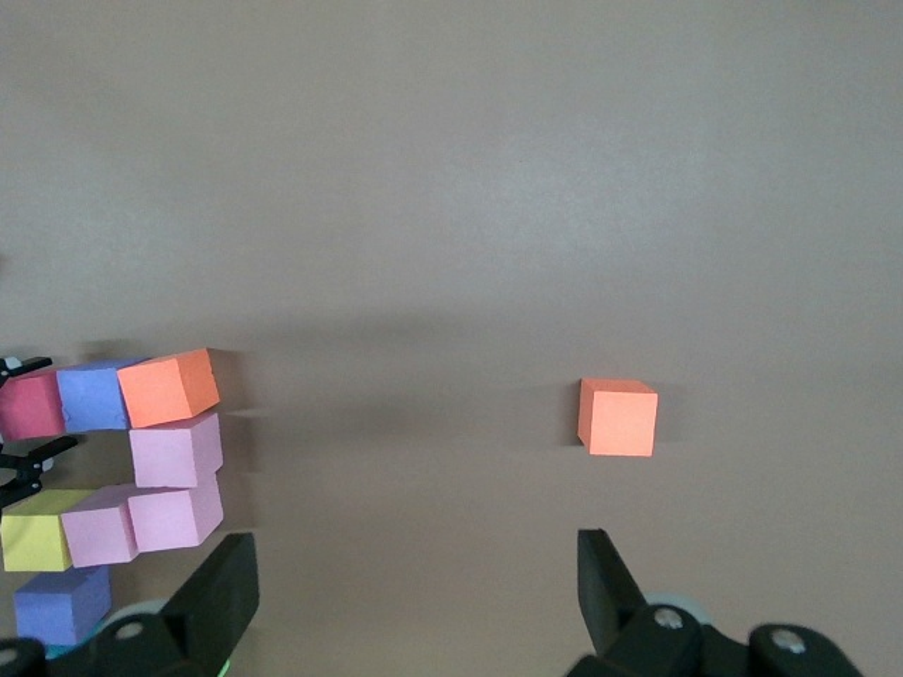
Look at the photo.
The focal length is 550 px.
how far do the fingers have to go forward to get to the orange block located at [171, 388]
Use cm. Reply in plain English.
Only counting the approach direction, the orange block located at [171, 388] is forward of the fingertip plane by 35 centimeters.
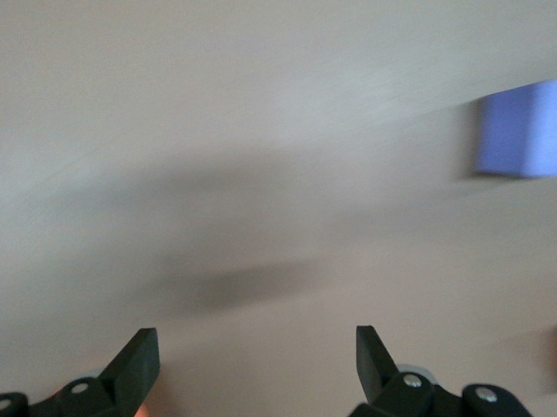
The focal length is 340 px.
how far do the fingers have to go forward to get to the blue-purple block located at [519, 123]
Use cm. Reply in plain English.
Only counting the approach direction, the blue-purple block located at [519, 123] is forward of the fingertip plane by 8 centimeters.
